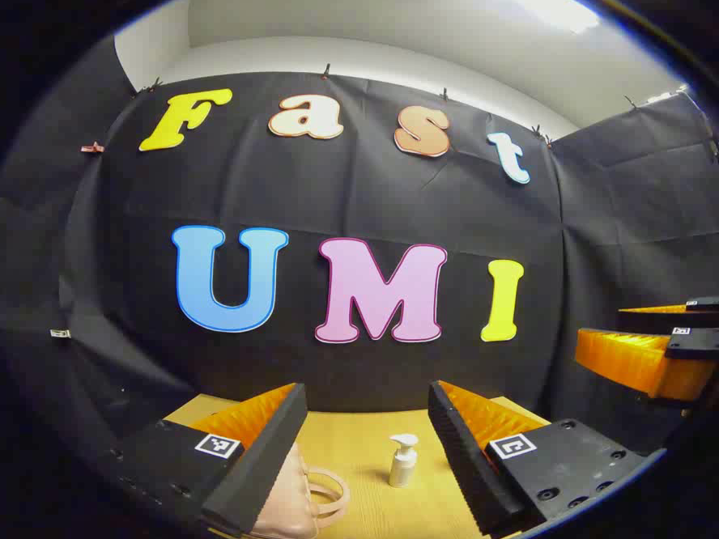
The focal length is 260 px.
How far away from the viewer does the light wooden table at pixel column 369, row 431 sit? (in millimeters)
629 millimeters

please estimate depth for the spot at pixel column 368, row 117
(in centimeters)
84.8 centimeters

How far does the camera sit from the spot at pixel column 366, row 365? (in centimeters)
73.2 centimeters

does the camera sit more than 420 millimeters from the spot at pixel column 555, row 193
Yes

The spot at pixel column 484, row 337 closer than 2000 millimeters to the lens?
Yes

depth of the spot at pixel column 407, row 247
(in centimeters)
77.3 centimeters

